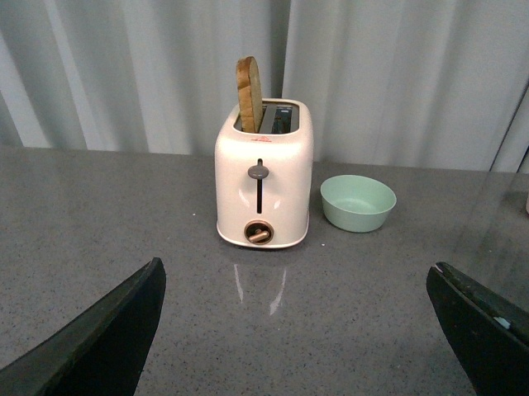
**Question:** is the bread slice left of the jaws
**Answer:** yep

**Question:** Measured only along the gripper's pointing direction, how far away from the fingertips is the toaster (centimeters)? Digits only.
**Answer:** 27.1

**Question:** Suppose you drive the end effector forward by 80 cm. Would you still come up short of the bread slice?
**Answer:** nope

